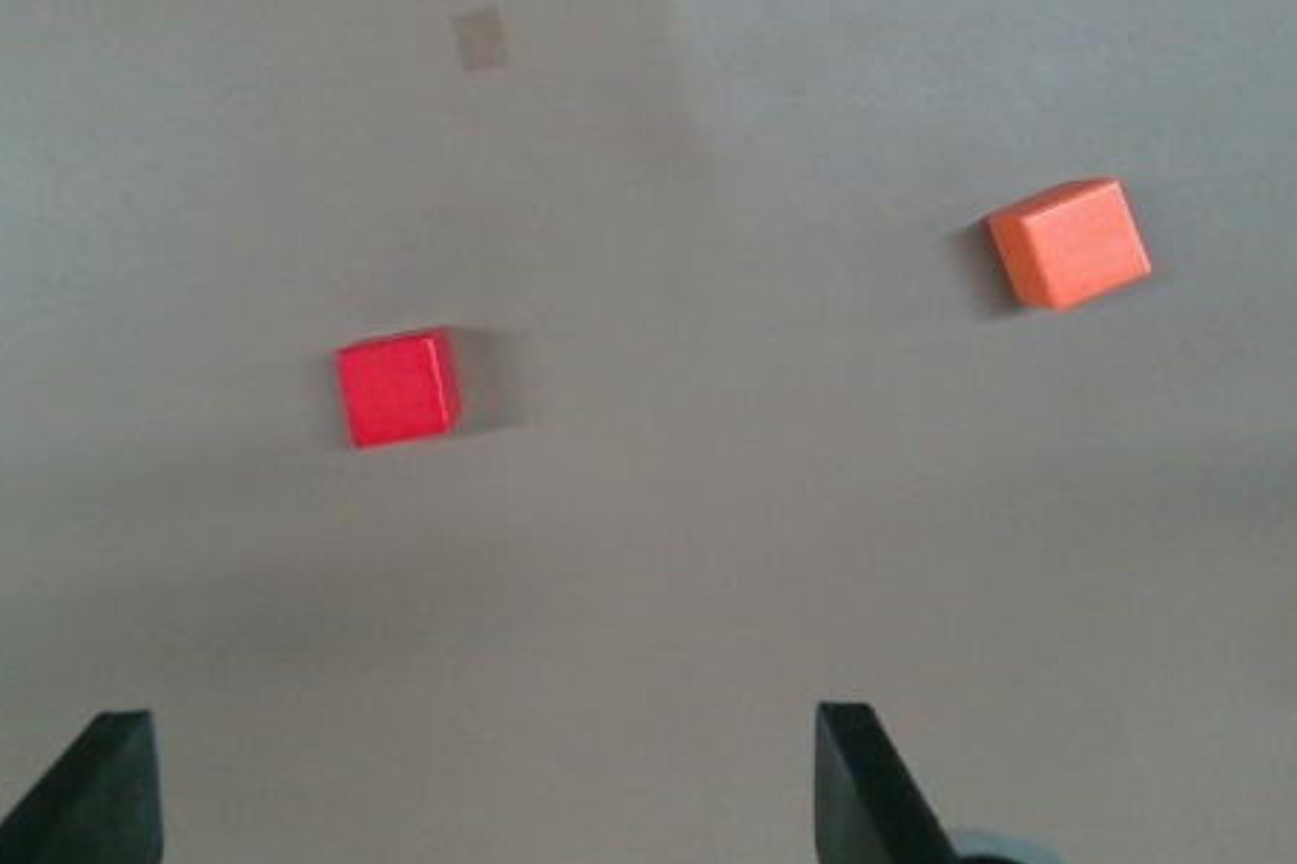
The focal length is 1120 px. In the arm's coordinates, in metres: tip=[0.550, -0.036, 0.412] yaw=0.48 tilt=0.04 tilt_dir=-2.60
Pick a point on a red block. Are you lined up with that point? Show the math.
Red block: at (397, 380)
Where the gripper would land: (579, 355)
Error right in the image ≈ -0.086 m
Error up in the image ≈ -0.006 m
Image right, in the arm's axes = (cos(yaw), sin(yaw)) = (cos(0.48), sin(0.48)) = (0.887, 0.462)
Image up, in the arm's axes = (-sin(yaw), cos(yaw)) = (-0.462, 0.887)
Move = error right * image right + error up * image up = -0.086 * (0.887, 0.462) + (-0.006) * (-0.462, 0.887) = (-0.074, -0.045) m
Target = tip + move = (0.550, -0.036) + (-0.074, -0.045) = (0.476, -0.081) m
Length of the move = sqrt((-0.074)^2 + (-0.045)^2) = 0.087 m
Lined up (within 0.02 m)? 0.087 >= 0.02, so no
